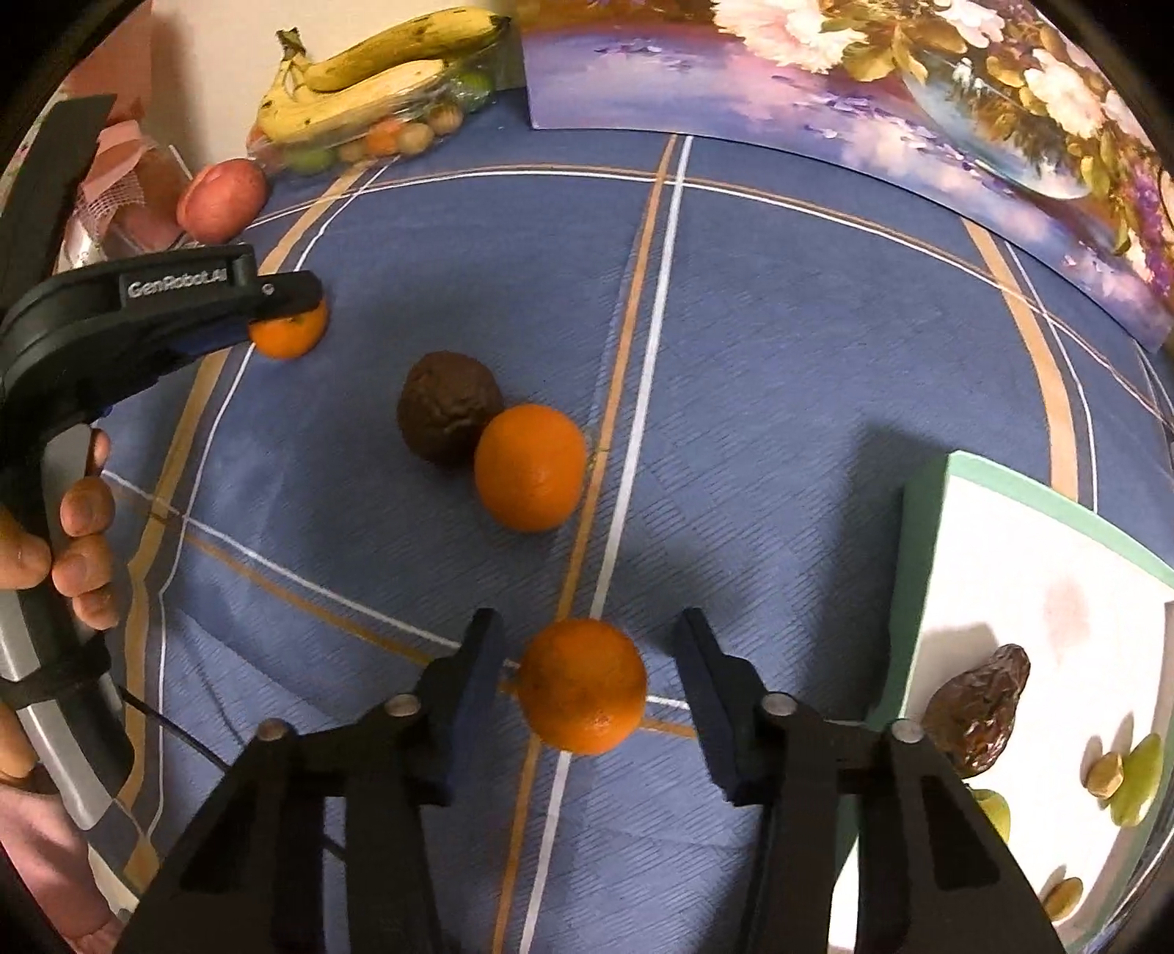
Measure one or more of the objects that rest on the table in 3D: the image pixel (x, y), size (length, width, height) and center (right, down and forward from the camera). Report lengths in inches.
orange fruit: [530, 461]; [1.2, 1.1, 1.1]; [-0.6, 0.0, 5.0] in

